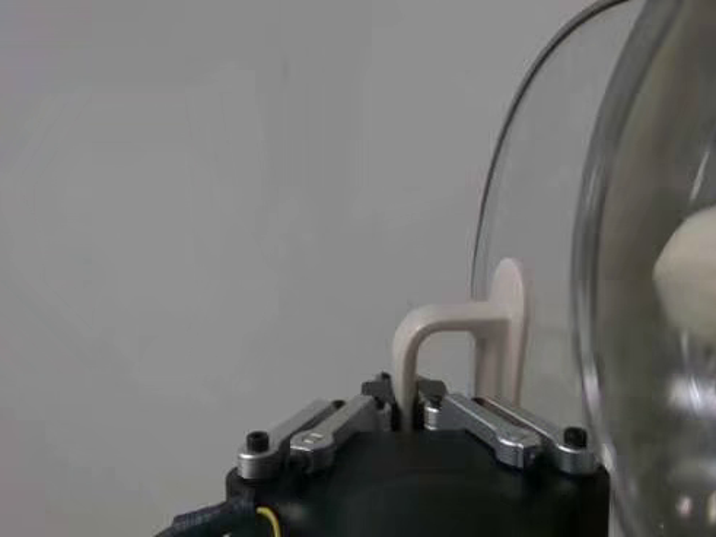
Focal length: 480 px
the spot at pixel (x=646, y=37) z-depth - 25.0 cm
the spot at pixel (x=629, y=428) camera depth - 27.5 cm
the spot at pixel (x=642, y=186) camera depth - 28.8 cm
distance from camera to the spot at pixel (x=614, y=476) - 25.8 cm
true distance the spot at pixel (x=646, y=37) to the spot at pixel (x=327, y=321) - 36.0 cm
